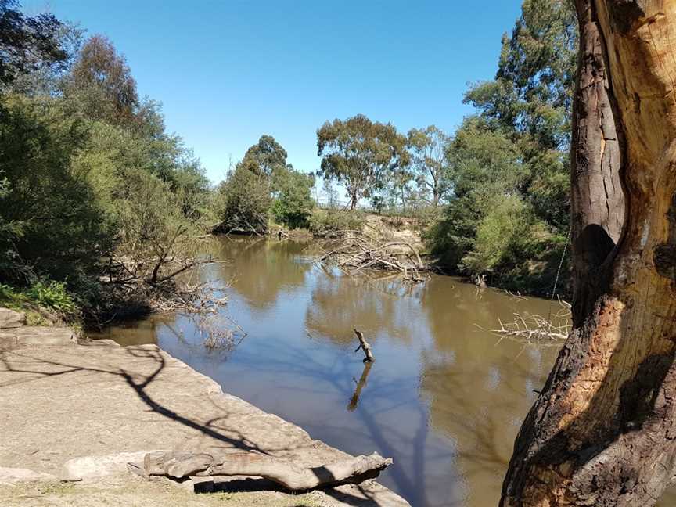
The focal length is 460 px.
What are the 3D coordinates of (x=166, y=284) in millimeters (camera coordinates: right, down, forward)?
(-4409, 793, 11695)

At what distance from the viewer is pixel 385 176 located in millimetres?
44750

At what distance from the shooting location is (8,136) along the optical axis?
784 centimetres

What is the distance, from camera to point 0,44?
26.4 feet

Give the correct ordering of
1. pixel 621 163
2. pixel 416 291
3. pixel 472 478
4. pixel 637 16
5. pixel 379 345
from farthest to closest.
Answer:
pixel 416 291, pixel 379 345, pixel 472 478, pixel 621 163, pixel 637 16

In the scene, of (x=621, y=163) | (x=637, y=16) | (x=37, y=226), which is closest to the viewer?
(x=637, y=16)

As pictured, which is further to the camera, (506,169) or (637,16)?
(506,169)

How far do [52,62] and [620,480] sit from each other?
1129 centimetres

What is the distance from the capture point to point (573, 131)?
211 centimetres

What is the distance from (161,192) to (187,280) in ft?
9.52

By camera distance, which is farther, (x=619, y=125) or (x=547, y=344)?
(x=547, y=344)

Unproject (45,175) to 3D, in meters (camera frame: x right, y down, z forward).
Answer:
(-5.37, -1.43, 8.38)

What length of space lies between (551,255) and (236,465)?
16597mm

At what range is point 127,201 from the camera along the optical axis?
12.0m

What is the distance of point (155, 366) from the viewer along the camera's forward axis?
251 inches

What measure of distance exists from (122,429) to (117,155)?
17626 millimetres

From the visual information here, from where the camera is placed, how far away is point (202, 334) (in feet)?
32.1

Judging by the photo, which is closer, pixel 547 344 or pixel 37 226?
pixel 37 226

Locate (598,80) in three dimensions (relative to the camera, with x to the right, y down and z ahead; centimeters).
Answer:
(113, -75, 198)

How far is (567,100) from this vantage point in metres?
23.2

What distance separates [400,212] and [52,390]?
33.6 m

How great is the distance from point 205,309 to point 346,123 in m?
37.0

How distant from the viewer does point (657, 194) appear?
5.26 ft
